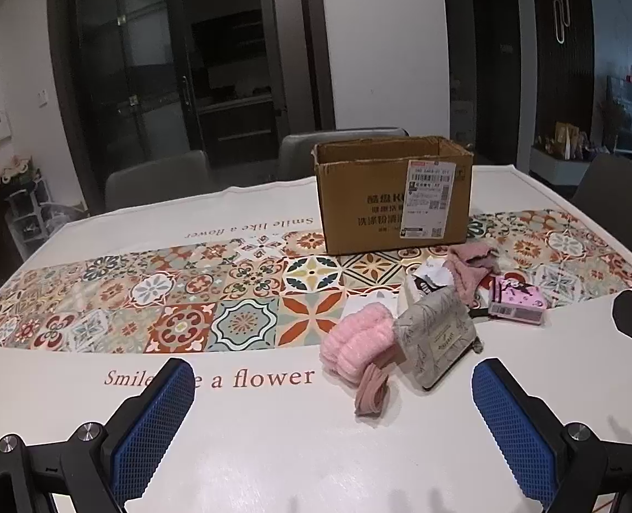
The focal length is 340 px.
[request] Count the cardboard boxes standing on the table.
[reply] One cardboard box.
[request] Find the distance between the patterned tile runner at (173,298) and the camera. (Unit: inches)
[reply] 19.1 inches
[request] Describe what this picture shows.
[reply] Two black gripper jaws with blue pads reach over a white table with a colorful tile pattern, where an open cardboard box sits behind a small pile of pink items and a grey pouch.
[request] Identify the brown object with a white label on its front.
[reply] It is an open cardboard box.
